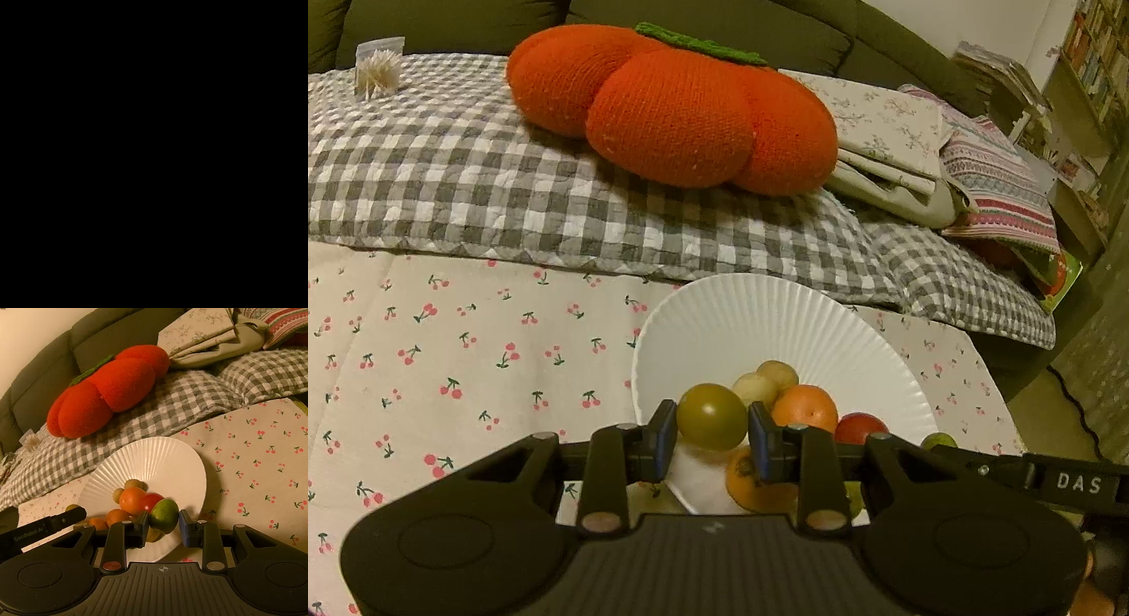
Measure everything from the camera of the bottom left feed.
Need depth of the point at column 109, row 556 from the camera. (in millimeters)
about 62 millimeters
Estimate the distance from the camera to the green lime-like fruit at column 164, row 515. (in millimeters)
about 131 millimeters
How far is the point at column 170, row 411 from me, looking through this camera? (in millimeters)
about 331 millimeters
